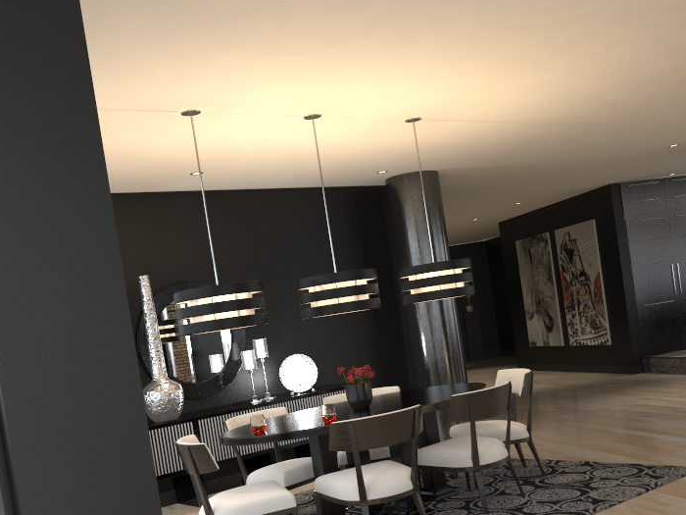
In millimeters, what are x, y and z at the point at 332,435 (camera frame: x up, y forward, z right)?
(-1012, 4873, -59)

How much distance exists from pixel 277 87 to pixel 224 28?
3.53 ft

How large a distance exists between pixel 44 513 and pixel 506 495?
14.7 feet

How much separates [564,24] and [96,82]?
2.45m

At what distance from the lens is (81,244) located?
1928 mm

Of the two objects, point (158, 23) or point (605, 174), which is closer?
point (158, 23)

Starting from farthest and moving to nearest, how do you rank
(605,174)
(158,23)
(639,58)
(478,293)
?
1. (478,293)
2. (605,174)
3. (639,58)
4. (158,23)

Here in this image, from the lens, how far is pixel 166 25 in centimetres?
389

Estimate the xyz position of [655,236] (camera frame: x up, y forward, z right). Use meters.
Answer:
(0.29, 12.50, 4.49)

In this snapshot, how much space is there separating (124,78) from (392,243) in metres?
5.14

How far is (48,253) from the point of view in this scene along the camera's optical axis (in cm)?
188

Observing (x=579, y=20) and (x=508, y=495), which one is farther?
(x=508, y=495)

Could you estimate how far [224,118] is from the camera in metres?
5.61

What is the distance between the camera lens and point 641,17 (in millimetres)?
4798

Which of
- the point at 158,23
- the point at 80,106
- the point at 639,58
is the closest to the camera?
the point at 80,106

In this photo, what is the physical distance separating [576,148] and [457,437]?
4104 mm

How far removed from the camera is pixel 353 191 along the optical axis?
359 inches

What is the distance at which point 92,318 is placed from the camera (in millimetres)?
1913

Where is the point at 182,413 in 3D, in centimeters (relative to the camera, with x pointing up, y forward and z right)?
(-138, 757, -142)

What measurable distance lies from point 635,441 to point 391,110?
3.47 metres

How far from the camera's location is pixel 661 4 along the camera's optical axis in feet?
15.2

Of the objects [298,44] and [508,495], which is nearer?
[298,44]

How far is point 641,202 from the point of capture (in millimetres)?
12502
